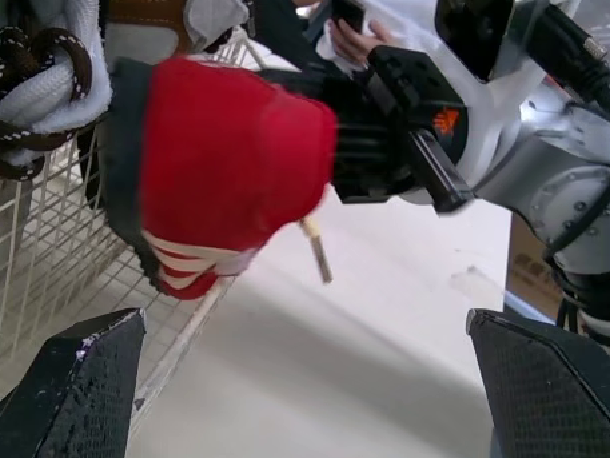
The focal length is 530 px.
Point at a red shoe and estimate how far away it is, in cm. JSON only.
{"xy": [227, 164], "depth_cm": 14.7}
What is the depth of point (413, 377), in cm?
37.0
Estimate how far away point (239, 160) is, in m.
0.146
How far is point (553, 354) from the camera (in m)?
0.074
